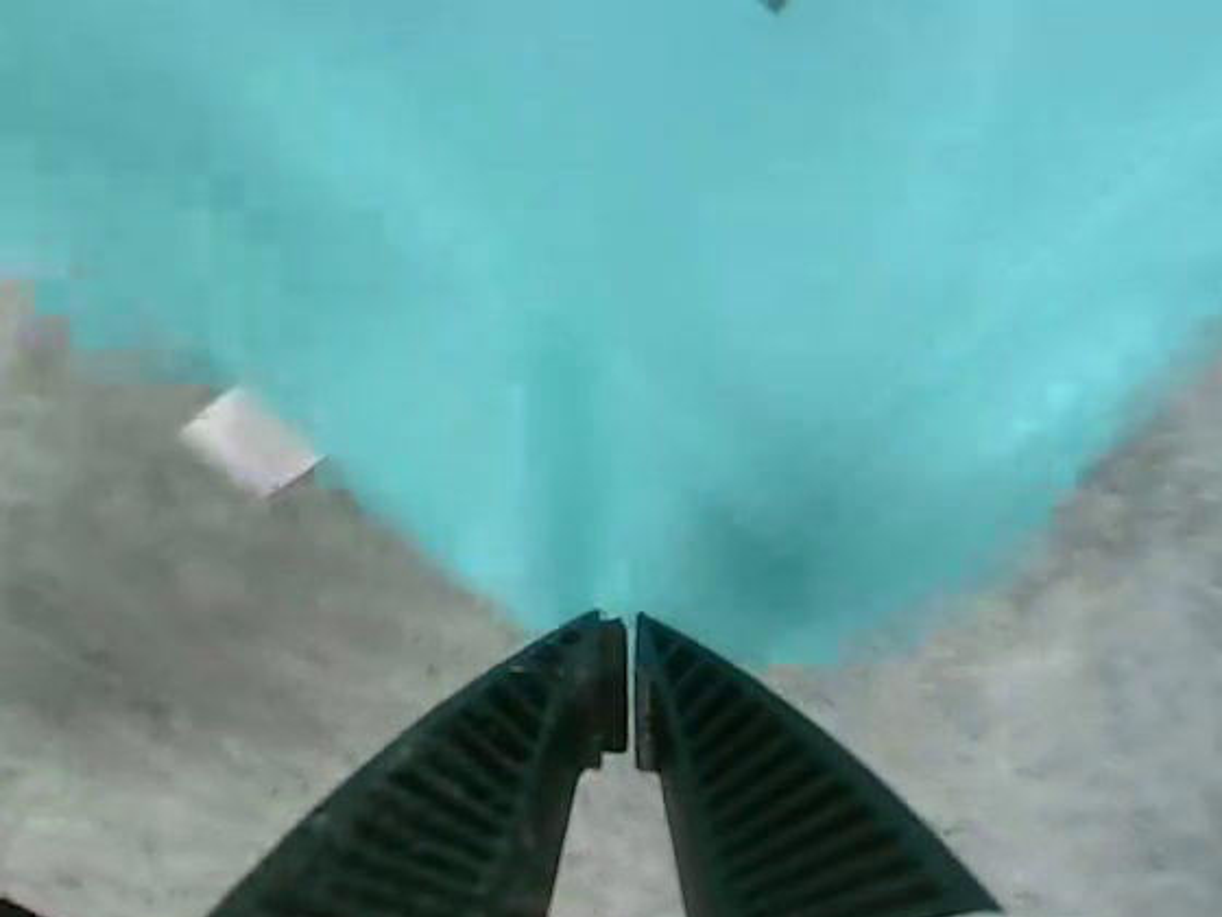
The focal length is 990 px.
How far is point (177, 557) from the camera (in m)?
0.169
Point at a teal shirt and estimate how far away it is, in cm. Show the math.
Location: (721, 284)
Edges: (73, 330), (1205, 330)
Apparent size = 1205 − 73 = 1132 px
Actual size ≈ 16.1 cm
Depth = focal length × actual size / apparent size = 990 × 16.1 / 1132 = 14.1 cm
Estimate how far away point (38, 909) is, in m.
0.231
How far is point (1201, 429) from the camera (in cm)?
14.5
